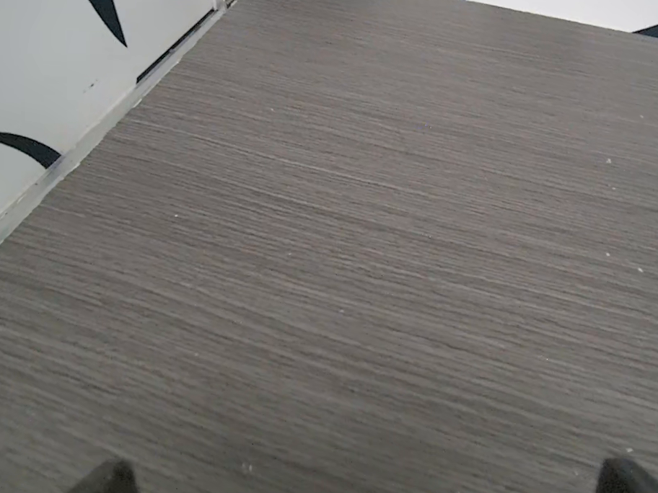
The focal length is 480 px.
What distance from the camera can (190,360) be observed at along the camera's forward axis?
0.20 meters

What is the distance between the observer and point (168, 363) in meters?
0.20

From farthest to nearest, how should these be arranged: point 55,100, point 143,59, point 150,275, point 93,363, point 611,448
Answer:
point 143,59, point 55,100, point 150,275, point 93,363, point 611,448

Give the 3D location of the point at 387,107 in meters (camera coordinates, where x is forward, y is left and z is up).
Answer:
(0.299, -0.038, 0.083)

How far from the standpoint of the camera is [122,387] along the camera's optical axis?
7.49 inches

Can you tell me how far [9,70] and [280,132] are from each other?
0.527ft

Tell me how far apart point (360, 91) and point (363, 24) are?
8.1 centimetres

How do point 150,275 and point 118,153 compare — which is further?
point 118,153

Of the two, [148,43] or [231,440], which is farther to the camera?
[148,43]

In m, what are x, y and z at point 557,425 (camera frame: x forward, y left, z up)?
(0.179, -0.086, -0.062)

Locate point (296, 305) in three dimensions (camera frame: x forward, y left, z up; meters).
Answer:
(0.211, 0.013, -0.023)

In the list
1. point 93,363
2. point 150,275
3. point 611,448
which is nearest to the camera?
point 611,448

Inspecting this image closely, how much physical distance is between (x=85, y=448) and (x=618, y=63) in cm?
38.2

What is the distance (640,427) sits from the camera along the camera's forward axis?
178 millimetres

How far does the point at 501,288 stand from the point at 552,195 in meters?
0.07

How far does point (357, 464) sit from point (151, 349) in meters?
0.09

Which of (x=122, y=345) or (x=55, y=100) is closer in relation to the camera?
(x=122, y=345)

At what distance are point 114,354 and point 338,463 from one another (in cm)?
9.6

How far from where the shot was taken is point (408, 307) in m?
0.21

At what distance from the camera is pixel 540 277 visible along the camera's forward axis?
220 millimetres

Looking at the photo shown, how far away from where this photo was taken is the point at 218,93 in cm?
30.4

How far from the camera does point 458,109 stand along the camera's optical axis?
29.8 centimetres

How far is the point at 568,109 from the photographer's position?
29.8 cm
